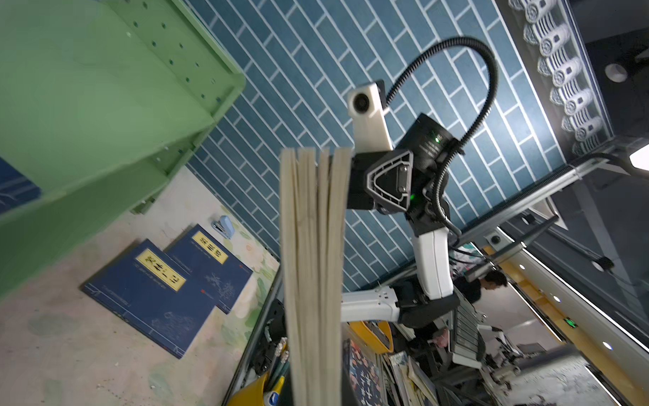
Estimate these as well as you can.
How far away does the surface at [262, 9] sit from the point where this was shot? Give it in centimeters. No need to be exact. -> 63 centimeters
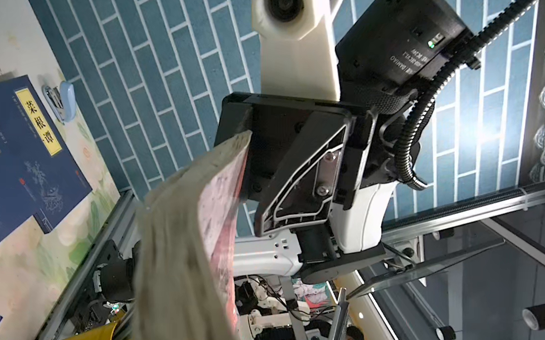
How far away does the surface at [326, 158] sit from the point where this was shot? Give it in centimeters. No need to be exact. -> 20 centimeters
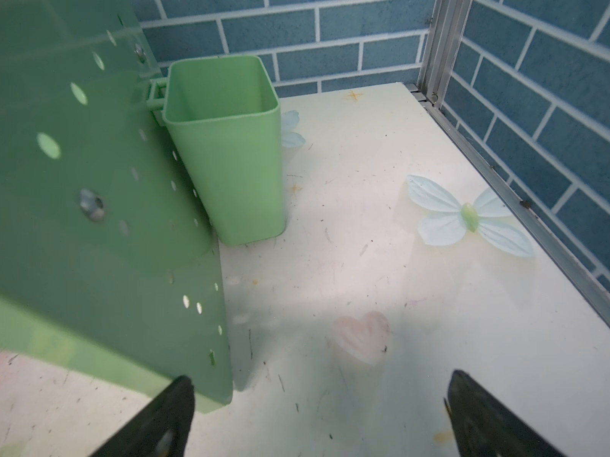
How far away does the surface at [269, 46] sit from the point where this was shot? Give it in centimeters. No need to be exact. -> 37 centimeters
